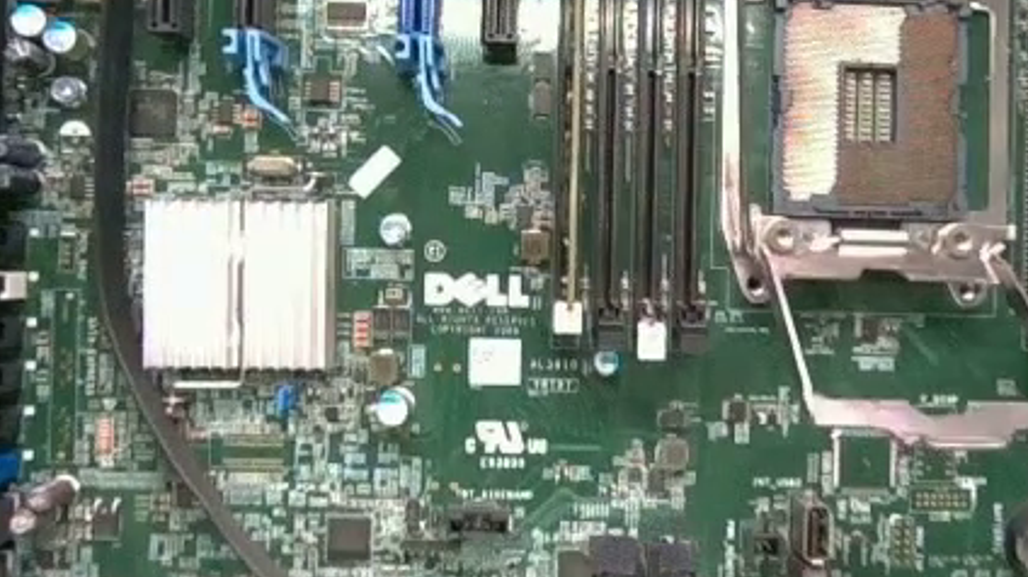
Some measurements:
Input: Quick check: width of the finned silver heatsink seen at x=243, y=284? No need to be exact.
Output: About 4 centimeters, judging by the image.
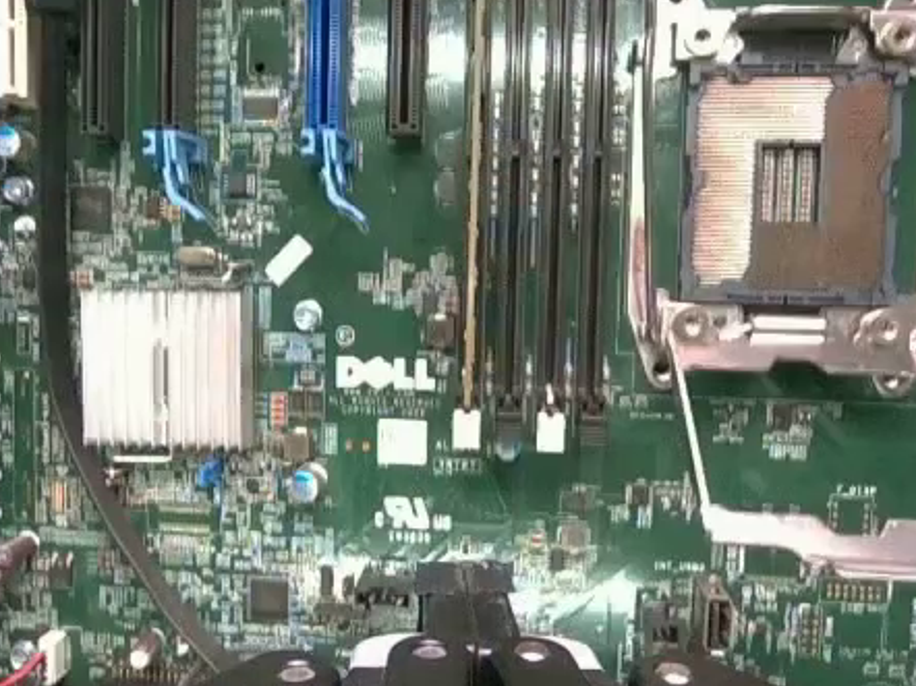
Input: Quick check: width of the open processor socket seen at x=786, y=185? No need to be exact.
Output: About 5 centimeters, judging by the image.
